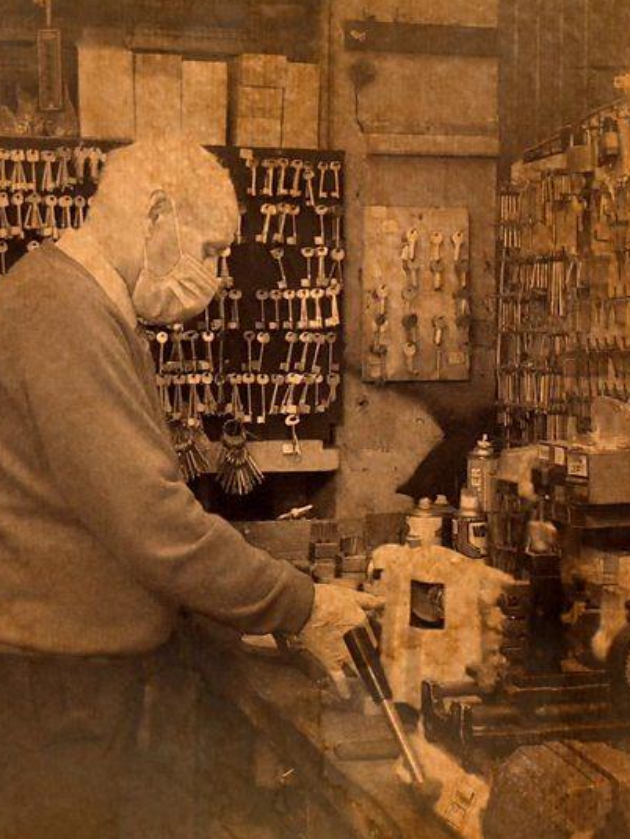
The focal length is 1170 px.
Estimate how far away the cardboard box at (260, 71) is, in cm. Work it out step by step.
Edge pixels: (234, 68), (287, 72)
Physical span parallel to the image plane ≈ 12.5 cm
Apparent span = sqrt((287 - 234)^2 + (72 - 68)^2) = 53 px
Depth = focal length * physical span / apparent span = 1170 * 12.5 / 53 = 275.9 cm
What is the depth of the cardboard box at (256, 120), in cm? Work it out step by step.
Edge pixels: (259, 85), (259, 147)
Physical span parallel to the image plane ≈ 14.8 cm
Apparent span = 147 - 85 = 62 px
Depth = focal length * physical span / apparent span = 1170 * 14.8 / 62 = 279.3 cm
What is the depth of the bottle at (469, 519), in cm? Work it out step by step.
Edge pixels: (470, 488), (472, 557)
Physical span parallel to the image plane ≈ 17.4 cm
Apparent span = sqrt((472 - 470)^2 + (557 - 488)^2) = 69 px
Depth = focal length * physical span / apparent span = 1170 * 17.4 / 69 = 295.0 cm
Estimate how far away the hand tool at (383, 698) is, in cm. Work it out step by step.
Edge pixels: (358, 627), (413, 784)
Physical span parallel to the image plane ≈ 35.5 cm
Apparent span = sqrt((413 - 358)^2 + (784 - 627)^2) = 166 px
Depth = focal length * physical span / apparent span = 1170 * 35.5 / 166 = 250.2 cm
